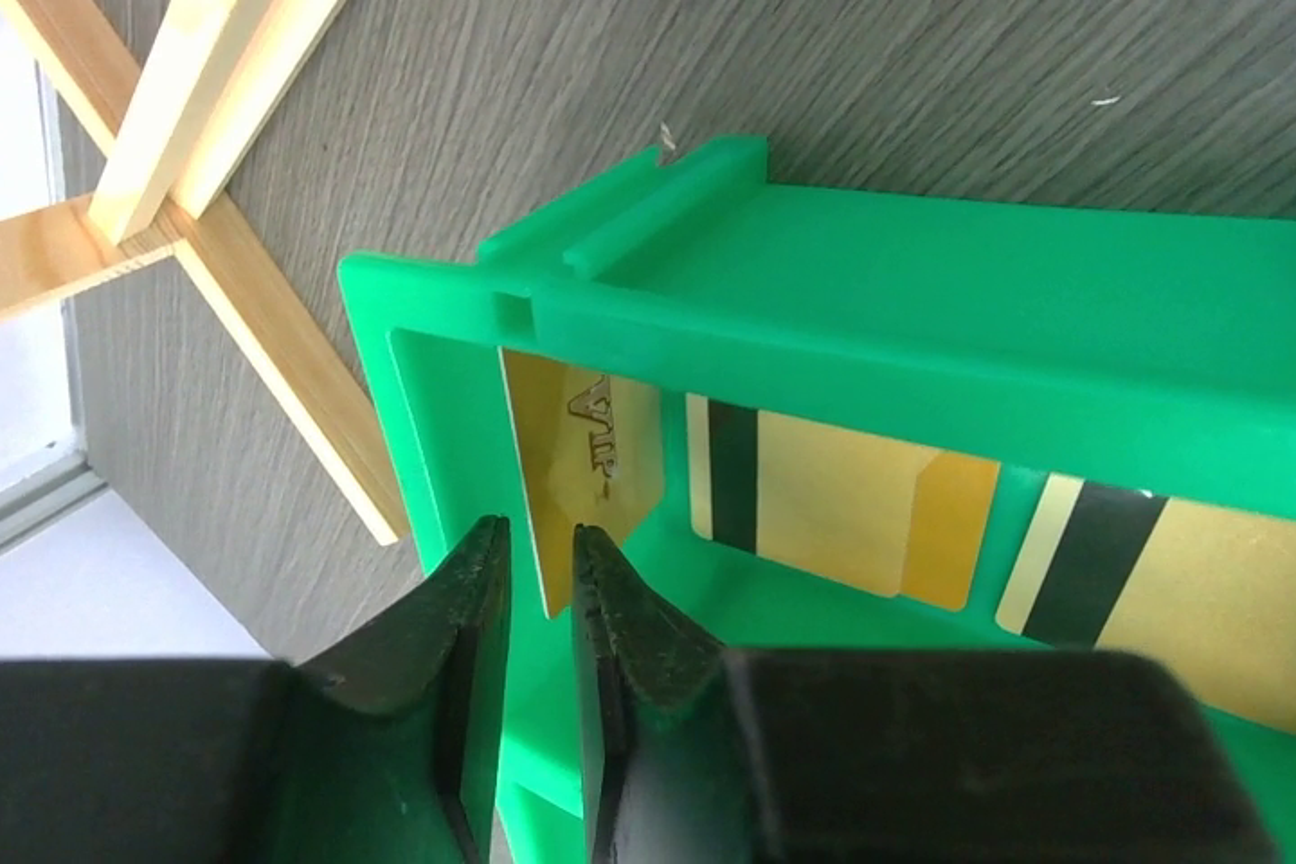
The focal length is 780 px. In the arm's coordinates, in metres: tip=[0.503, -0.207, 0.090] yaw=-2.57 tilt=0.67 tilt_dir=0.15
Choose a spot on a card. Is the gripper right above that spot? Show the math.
Card: pixel (1163, 576)
Spot straight below the gripper: (597, 476)
Error right in the picture ≈ 0.101 m
Error up in the picture ≈ -0.004 m
Picture right, in the arm's axes = (cos(yaw), sin(yaw)) = (cos(-2.57), sin(-2.57)) = (-0.841, -0.541)
Picture up, in the arm's axes = (-sin(yaw), cos(yaw)) = (0.541, -0.841)
Move = error right * picture right + error up * picture up = 0.101 * (-0.841, -0.541) + (-0.004) * (0.541, -0.841) = (-0.087, -0.051) m
Target = tip + move = (0.503, -0.207) + (-0.087, -0.051) = (0.416, -0.258) m
Distance to move = sqrt((-0.087)^2 + (-0.051)^2) = 0.101 m
Lined up (within 0.02 m)? 0.101 >= 0.02, so no
